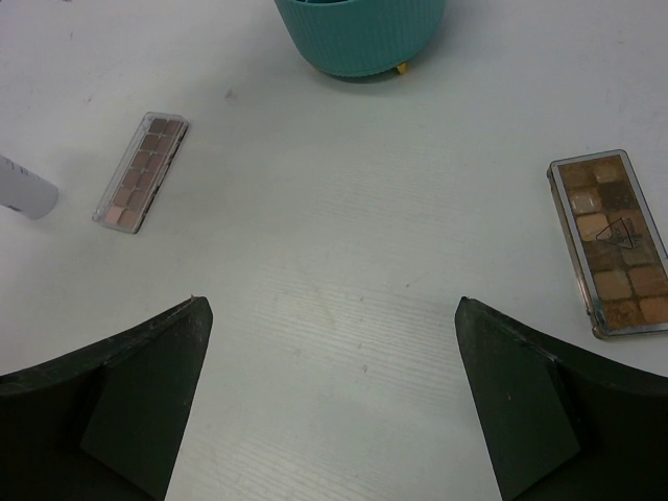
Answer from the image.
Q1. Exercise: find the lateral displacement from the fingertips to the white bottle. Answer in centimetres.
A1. The arm's lateral step to align the jaws with the white bottle is 30.7 centimetres to the left.

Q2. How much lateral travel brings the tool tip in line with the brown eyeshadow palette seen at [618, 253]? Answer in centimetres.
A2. Laterally, the brown eyeshadow palette seen at [618, 253] lies away from the gripper tips by 19.1 centimetres to the right.

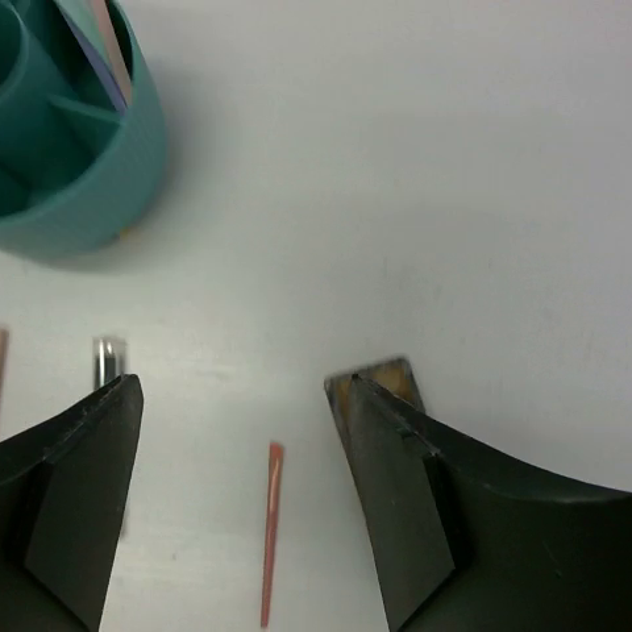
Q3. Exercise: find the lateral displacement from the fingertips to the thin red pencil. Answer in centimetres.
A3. The arm's lateral step to align the jaws with the thin red pencil is 2.1 centimetres to the right.

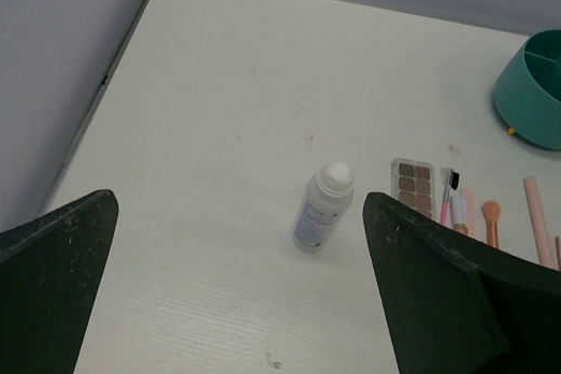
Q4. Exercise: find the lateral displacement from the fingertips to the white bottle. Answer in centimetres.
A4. The arm's lateral step to align the jaws with the white bottle is 6.7 centimetres to the right.

